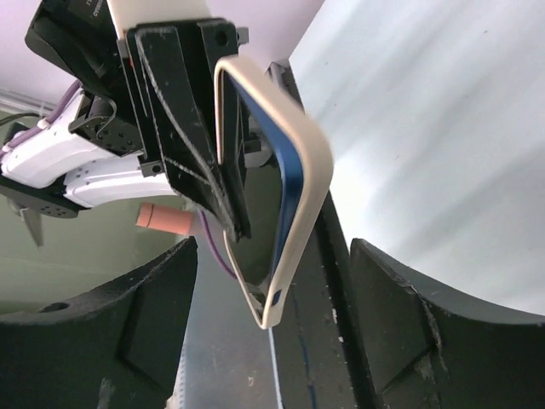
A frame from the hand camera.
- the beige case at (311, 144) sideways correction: 0.012 metres to the right
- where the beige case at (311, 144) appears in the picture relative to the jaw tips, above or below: above
